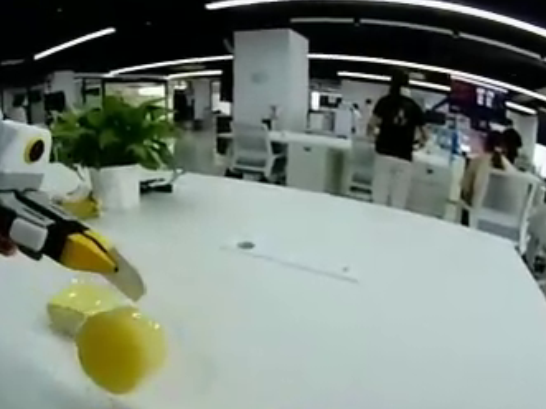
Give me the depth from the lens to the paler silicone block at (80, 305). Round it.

Approximately 38 centimeters

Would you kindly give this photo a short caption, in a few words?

Robot gripper at an office table

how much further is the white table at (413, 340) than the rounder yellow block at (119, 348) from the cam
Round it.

Approximately 20 centimeters

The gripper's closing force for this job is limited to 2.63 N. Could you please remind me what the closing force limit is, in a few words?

2.63 N

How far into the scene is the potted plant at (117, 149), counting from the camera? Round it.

Approximately 84 centimeters

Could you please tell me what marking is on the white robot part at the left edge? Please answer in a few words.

A dark circle with yellow

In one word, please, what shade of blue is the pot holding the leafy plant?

White

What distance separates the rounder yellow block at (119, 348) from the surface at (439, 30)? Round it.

Approximately 595 centimeters

